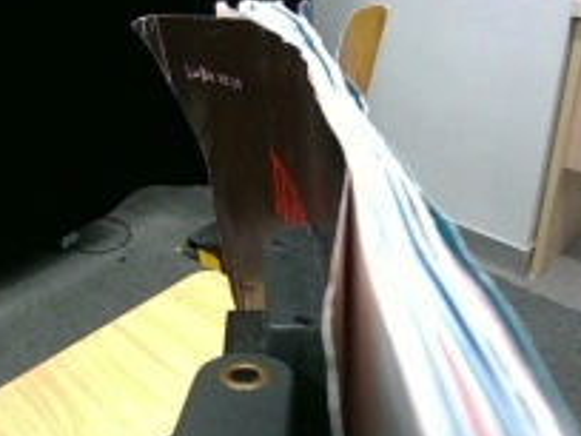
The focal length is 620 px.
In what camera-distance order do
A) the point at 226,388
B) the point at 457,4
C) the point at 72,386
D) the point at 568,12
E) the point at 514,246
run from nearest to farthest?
the point at 226,388
the point at 72,386
the point at 568,12
the point at 457,4
the point at 514,246

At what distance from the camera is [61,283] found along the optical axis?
172.1 centimetres

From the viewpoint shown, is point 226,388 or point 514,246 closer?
point 226,388

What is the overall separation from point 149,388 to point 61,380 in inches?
3.62

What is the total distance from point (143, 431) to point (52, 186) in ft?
4.00

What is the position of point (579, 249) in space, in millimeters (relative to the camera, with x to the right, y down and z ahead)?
(798, 88, 1731)

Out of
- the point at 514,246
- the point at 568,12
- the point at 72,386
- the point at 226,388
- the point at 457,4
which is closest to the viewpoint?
the point at 226,388

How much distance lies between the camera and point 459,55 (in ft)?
5.00

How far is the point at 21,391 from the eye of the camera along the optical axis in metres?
0.58

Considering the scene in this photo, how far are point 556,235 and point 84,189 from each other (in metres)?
1.28

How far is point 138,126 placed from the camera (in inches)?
68.10

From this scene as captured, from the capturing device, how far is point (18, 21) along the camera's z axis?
4.447 feet

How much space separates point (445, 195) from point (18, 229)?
1.16 meters

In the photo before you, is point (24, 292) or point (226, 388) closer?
point (226, 388)

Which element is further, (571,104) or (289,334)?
(571,104)

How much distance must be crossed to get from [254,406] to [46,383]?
591mm

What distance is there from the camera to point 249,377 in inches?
2.89

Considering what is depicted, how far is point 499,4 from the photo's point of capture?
1.41 metres

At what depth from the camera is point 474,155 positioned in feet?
5.31

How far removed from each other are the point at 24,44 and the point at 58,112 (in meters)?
0.19

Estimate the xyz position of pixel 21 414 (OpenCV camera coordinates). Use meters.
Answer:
(-0.250, 0.183, 0.559)

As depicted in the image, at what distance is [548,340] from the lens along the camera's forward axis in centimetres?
143.5

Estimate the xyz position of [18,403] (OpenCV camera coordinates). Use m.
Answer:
(-0.257, 0.175, 0.571)
